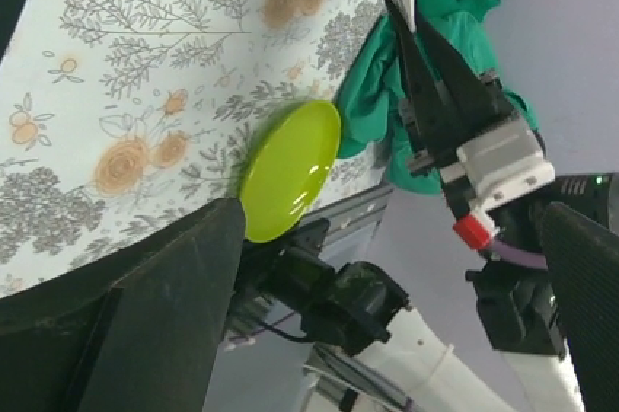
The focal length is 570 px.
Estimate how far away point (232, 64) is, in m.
0.43
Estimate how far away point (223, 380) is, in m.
0.67
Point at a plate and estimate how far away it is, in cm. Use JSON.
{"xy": [290, 168], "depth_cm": 56.3}
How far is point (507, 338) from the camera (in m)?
0.44
